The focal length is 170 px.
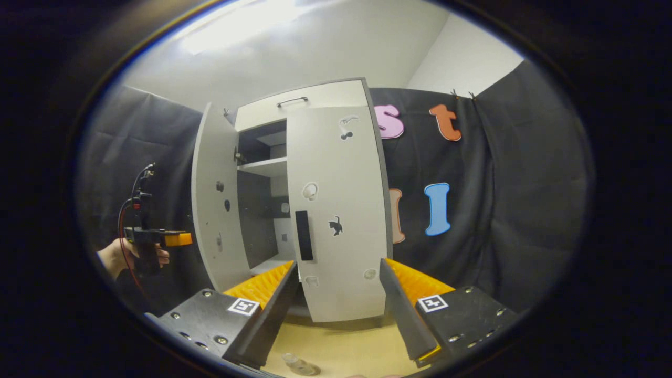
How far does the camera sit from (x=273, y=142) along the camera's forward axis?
28.19 inches

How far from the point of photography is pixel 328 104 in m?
0.494

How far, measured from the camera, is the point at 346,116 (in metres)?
0.464

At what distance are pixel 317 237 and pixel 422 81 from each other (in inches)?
97.87

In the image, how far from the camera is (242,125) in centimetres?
52.3

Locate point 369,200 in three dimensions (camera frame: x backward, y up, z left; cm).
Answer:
(-44.2, -2.3, -8.9)

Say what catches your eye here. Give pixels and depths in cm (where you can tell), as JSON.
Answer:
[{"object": "cabinet", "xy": [310, 100], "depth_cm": 50.4}, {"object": "table", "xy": [346, 349]}, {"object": "bottle", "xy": [296, 364]}]

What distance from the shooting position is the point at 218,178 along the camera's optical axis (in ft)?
1.307

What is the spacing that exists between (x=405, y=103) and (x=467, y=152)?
0.504m

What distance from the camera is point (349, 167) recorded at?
0.452m

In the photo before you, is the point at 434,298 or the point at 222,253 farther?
the point at 222,253

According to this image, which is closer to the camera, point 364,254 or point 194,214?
point 194,214

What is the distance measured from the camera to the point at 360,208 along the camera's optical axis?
442 millimetres

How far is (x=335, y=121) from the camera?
1.520 feet

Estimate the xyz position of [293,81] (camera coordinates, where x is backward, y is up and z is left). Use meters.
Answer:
(-1.856, 1.814, 0.615)

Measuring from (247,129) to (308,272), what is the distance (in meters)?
0.591

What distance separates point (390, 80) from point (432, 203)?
8.324 feet

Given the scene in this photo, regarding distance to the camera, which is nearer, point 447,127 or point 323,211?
point 323,211
